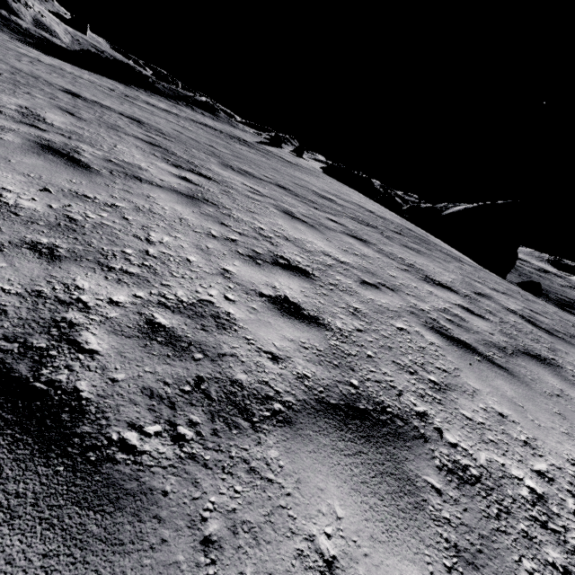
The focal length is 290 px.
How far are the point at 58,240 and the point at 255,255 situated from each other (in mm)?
1884

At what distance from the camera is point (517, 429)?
2410mm

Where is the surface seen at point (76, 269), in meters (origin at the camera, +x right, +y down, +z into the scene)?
(-1.44, -0.12, 1.97)

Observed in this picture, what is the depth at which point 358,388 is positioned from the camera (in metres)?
2.05

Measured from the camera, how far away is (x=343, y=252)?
5.41 m

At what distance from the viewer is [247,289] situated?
8.78 ft

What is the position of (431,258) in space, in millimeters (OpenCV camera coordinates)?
(4447, -901, 8867)

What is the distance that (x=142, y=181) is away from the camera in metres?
4.28

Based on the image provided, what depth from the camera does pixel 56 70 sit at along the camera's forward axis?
15289 millimetres

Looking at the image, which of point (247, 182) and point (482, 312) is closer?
point (482, 312)

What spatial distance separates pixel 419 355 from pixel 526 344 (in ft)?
10.4

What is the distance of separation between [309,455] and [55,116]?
7.76 metres

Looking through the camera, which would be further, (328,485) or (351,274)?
(351,274)

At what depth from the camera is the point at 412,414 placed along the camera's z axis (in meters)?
2.04

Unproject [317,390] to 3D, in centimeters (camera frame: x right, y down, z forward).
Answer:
(20, 67, 187)

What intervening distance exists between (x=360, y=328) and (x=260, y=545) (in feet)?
6.89

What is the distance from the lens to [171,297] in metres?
2.12

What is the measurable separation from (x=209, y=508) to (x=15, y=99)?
830 cm

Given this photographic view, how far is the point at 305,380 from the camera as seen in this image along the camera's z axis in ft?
6.26

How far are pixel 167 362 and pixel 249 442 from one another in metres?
0.62

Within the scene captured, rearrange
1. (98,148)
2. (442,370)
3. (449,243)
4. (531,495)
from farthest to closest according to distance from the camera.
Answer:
(449,243), (98,148), (442,370), (531,495)

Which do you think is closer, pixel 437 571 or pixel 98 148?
pixel 437 571

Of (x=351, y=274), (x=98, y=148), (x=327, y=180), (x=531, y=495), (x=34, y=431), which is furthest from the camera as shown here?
(x=327, y=180)
